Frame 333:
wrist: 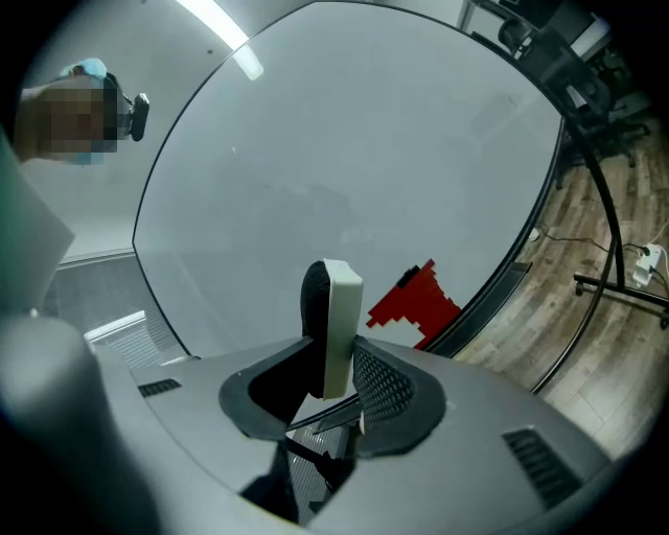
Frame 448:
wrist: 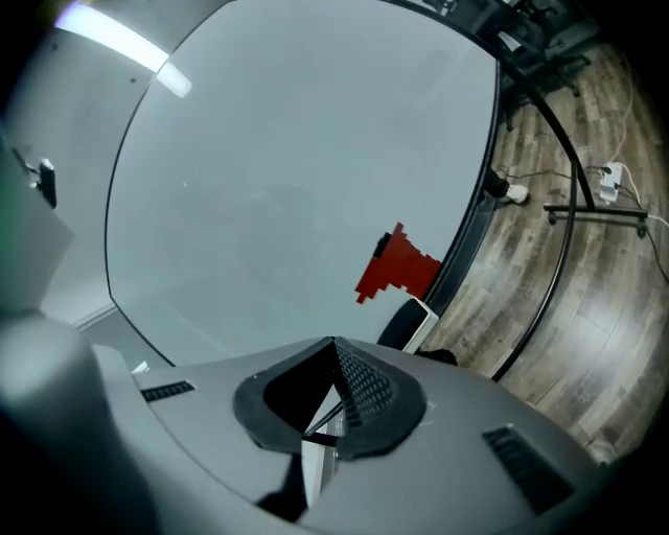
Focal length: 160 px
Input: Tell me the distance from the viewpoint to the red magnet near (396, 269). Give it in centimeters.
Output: 19.9 centimetres.
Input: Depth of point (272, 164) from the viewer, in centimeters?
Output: 17.2 centimetres.
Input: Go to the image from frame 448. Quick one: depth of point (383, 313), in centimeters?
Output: 21.4 centimetres.
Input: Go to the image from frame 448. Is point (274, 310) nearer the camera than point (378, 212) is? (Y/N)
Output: N.
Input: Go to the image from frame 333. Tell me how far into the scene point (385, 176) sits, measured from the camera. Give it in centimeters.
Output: 17.4 centimetres.
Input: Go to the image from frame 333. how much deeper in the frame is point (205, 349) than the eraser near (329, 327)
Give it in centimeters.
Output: 18.5 centimetres.
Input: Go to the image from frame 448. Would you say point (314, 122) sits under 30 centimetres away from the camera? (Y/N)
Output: Y.
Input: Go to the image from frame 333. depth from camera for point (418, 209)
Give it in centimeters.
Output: 17.2 centimetres.
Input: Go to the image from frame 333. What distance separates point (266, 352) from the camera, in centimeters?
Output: 7.4 centimetres.
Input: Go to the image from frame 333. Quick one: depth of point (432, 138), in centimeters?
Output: 15.4 centimetres.
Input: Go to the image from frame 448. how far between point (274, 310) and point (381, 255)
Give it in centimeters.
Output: 16.8 centimetres.
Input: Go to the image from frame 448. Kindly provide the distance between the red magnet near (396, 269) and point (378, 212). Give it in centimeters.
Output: 7.6 centimetres.
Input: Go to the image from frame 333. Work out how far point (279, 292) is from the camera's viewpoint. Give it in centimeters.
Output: 22.1 centimetres.
